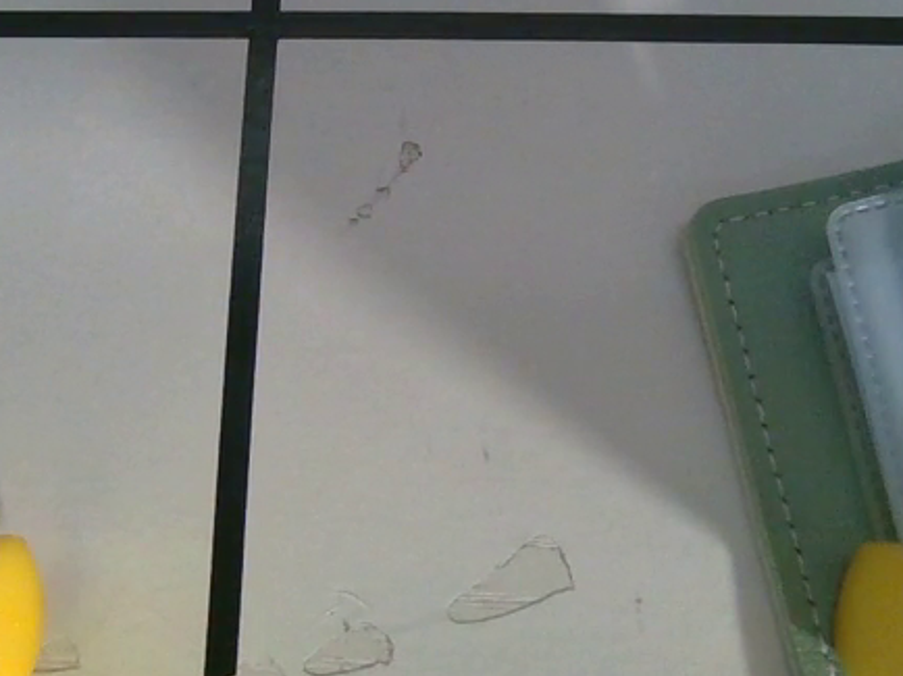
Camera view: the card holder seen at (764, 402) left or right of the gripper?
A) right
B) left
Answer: A)
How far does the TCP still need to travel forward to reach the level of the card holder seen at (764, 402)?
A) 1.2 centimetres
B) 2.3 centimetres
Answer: A)
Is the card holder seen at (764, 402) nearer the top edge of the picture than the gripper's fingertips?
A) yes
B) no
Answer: A)
